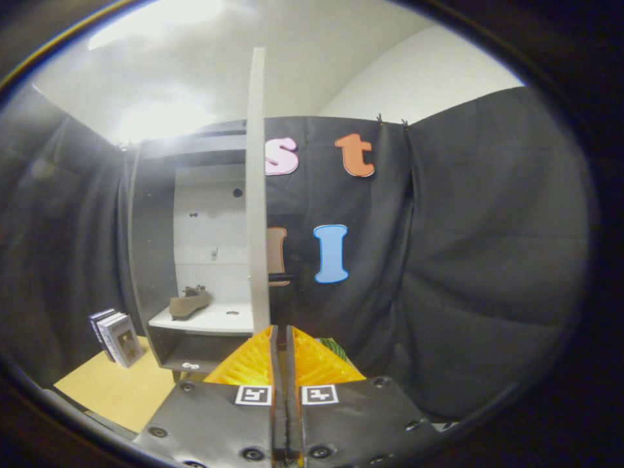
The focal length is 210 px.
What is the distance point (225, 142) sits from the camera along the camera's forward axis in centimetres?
45.7

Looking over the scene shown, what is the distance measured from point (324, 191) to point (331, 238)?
0.254 meters

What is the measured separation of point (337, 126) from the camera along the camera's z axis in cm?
101.6

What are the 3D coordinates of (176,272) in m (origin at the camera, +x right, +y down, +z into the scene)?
(-0.527, 0.169, 0.702)

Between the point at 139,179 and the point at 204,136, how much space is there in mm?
234

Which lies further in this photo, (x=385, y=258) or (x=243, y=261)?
(x=385, y=258)

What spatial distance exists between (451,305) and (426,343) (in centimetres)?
24.4

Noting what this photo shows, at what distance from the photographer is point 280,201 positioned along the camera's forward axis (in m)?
0.963

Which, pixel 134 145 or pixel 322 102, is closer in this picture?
pixel 134 145

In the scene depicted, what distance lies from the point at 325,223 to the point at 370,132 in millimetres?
639

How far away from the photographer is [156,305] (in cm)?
49.3

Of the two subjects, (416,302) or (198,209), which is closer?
(198,209)

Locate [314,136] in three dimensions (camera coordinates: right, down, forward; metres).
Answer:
(0.031, -0.581, 1.008)

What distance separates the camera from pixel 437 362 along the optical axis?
66.0 cm

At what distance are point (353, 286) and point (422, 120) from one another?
1074 mm

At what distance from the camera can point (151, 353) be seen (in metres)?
0.574

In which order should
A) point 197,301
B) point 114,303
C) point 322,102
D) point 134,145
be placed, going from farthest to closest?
point 322,102 → point 134,145 → point 114,303 → point 197,301

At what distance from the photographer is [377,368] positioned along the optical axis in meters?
0.983

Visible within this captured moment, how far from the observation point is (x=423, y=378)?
68.9cm

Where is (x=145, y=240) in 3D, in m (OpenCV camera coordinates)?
(-0.480, 0.015, 0.484)

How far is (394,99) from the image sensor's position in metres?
1.120

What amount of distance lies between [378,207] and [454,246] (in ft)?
1.367

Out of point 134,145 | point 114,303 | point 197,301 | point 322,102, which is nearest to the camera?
point 197,301
